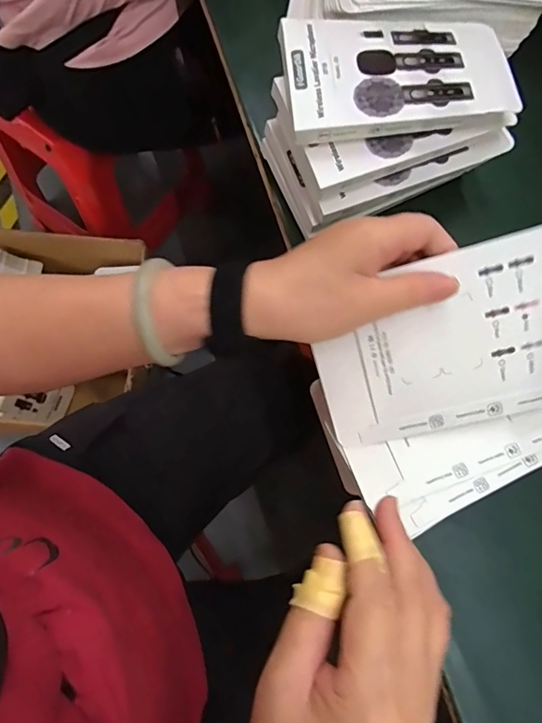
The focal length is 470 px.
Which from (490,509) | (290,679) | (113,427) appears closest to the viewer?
(290,679)

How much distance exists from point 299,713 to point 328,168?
34.1 centimetres

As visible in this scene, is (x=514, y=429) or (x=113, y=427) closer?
(x=514, y=429)

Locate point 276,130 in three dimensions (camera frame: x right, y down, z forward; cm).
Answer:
(0.4, -19.8, 41.4)

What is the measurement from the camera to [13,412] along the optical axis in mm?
913

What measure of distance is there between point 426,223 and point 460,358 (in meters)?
0.09

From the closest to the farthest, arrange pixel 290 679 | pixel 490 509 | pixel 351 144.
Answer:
pixel 290 679 < pixel 351 144 < pixel 490 509

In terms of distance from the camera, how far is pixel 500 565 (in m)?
0.39

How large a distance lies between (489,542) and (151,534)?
12.58 inches

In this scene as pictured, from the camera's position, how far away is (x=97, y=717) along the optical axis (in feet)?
0.97

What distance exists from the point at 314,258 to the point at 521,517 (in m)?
0.29

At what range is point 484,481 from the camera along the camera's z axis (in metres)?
0.32

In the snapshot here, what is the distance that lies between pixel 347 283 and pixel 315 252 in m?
0.03

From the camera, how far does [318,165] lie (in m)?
0.36

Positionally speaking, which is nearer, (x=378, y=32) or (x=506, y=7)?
(x=378, y=32)

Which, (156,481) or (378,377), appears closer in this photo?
(378,377)

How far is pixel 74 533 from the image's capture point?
393 mm

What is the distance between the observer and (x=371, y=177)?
370mm

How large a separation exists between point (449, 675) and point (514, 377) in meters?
0.24

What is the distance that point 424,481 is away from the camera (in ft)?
1.07

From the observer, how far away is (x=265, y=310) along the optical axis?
0.27 meters

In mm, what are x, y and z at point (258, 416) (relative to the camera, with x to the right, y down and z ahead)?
(-15, 62, 519)

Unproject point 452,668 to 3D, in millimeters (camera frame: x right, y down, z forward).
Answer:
(142, 240, 359)
